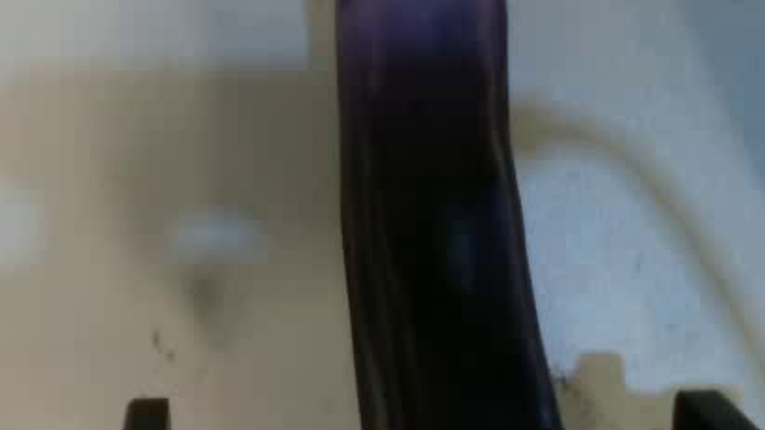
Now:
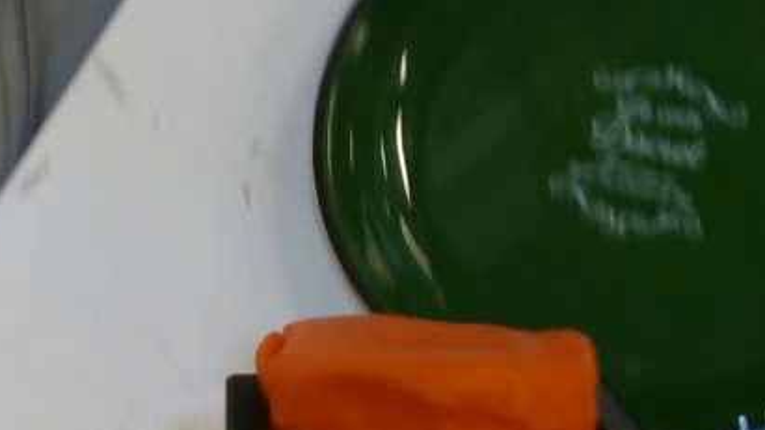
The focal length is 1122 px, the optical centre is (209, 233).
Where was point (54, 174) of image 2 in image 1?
out of view
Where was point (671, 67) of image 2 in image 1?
out of view
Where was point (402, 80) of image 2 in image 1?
out of view
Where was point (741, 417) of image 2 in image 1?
out of view
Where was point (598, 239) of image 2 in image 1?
out of view
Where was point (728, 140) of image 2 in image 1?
out of view
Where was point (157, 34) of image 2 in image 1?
out of view
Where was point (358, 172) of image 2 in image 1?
out of view
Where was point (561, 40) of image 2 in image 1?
out of view
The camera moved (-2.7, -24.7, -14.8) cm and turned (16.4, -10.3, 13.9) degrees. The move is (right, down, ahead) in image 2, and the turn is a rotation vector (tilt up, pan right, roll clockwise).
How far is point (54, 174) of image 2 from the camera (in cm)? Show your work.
Match in image 1: out of view, so can't triangulate
Estimated depth ≈ 49.1 cm
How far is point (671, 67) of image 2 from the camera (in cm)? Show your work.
Match in image 1: out of view, so can't triangulate
Estimated depth ≈ 41.8 cm
